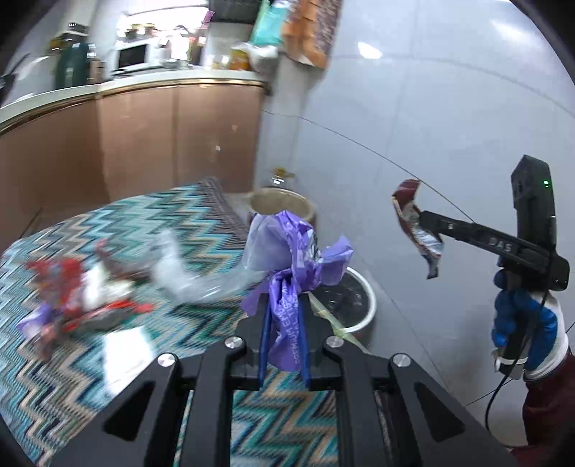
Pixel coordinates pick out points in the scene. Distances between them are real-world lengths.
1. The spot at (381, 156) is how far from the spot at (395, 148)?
The distance is about 5.7 centimeters.
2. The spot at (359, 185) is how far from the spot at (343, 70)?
The distance is about 42.9 centimeters.
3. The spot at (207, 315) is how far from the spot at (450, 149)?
The distance is about 51.2 centimeters.
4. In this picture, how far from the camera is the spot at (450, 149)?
32.2 centimeters or so.
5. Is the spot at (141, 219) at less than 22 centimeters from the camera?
No.
